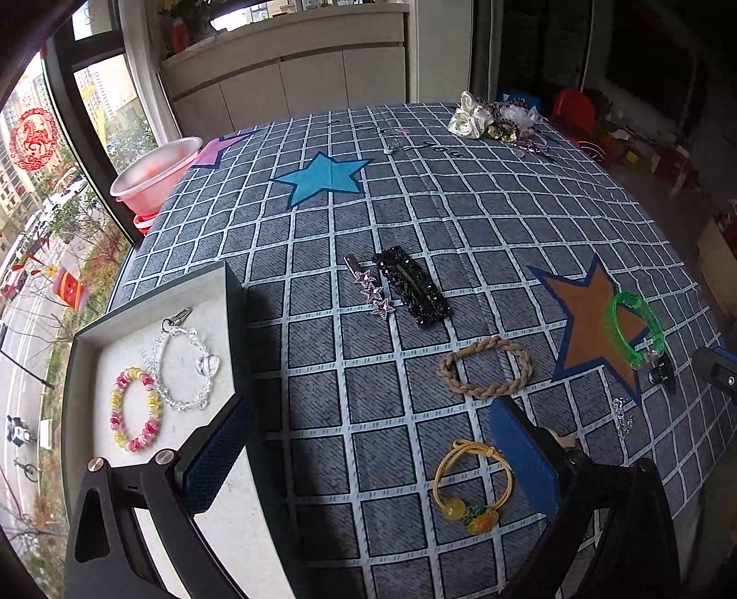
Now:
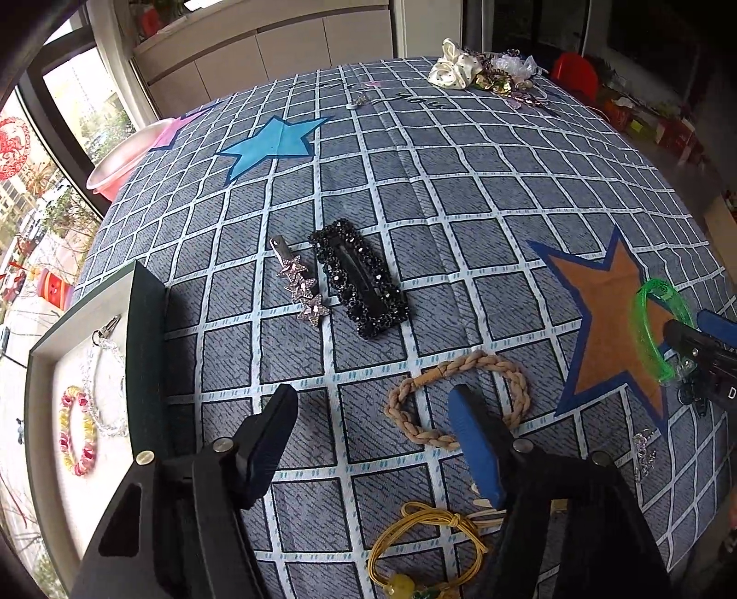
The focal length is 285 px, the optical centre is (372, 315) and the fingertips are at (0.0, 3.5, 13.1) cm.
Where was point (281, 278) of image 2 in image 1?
[355, 285]
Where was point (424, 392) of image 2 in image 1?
[462, 363]
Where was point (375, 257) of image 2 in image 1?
[425, 274]
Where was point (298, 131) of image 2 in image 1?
[345, 169]
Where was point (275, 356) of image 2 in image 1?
[354, 340]
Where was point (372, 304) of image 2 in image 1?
[426, 305]
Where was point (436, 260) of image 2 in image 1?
[465, 278]
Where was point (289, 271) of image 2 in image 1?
[363, 280]
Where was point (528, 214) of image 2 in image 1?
[528, 247]
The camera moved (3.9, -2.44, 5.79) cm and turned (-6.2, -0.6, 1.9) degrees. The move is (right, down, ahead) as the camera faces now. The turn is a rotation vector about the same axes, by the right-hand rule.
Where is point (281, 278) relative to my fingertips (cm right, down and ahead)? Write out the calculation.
Same point in image 1: (355, 285)
Lens distortion: small
With the camera's turn undone = (355, 285) rotated by (6.2, 0.6, -1.9) degrees = (356, 254)
Shift in x = 356 - 281 = 75 px
Pixels from centre = 356 - 372 = -16 px
Depth = (focal length * move right - pixels from centre * move ahead) / shift = (285 * 3.9 - (-16) * 5.79) / 75 = (1111.5 - (-92.64)) / 75 = 1204.14 / 75 = 16.1 cm
Right of the camera ~ -5.3 cm
Down from the camera ~ -2.1 cm
From the fingertips = (right, down, depth) - fingertips = (-5.3, -2.1, 16.1) - (0.0, 3.5, 13.1) = (-5.3, -5.6, 3.0) cm
Between the fingers? no
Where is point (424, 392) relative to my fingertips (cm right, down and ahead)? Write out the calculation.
Same point in image 1: (462, 363)
Lens distortion: small
With the camera's turn undone = (462, 363) rotated by (6.2, 0.6, -1.9) degrees = (465, 329)
Shift in y = 329 - 392 = -63 px
Pixels from centre = 329 - 315 = 14 px
Depth = (focal length * move down - pixels from centre * move ahead) / shift = (285 * (-2.44) - 14 * 5.79) / (-63) = (-695.4 - 81.06) / (-63) = -776.46 / (-63) = 12.3 cm
Right of the camera ~ 2.4 cm
Down from the camera ~ 3.5 cm
From the fingertips = (right, down, depth) - fingertips = (2.4, 3.5, 12.3) - (0.0, 3.5, 13.1) = (2.4, 0.0, -0.8) cm
Between the fingers? maybe
